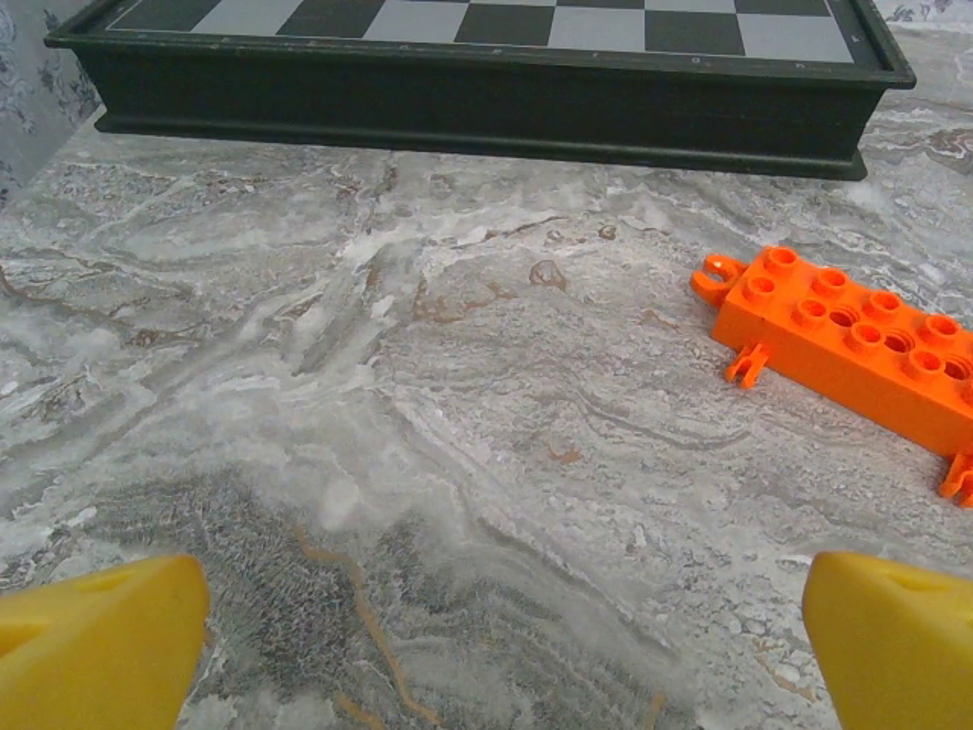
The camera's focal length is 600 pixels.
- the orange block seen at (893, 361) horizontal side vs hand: Right.
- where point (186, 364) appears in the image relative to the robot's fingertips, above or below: Above.
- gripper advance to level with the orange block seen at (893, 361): 0.09 m.
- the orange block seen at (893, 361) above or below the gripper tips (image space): Above.
